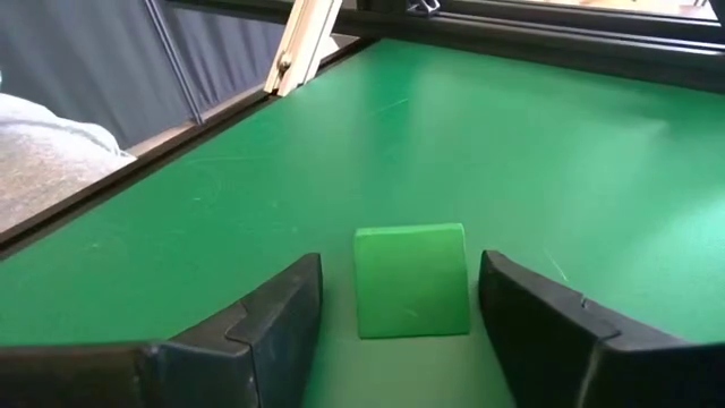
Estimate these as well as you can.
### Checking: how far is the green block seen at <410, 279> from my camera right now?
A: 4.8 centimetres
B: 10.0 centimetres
B

